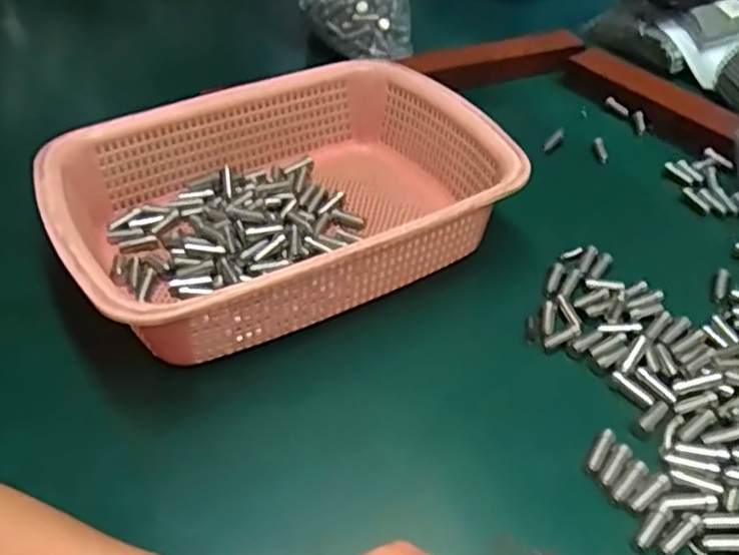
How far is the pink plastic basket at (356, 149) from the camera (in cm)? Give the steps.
Opposite edges: (66, 268), (516, 142)
True span ~ 32.6 cm
Apparent span = sqrt((516 - 66)**2 + (268 - 142)**2) = 467 px
Focal length ~ 710 px
Distance = focal length * true span / apparent span = 710 * 32.6 / 467 = 49.6 cm
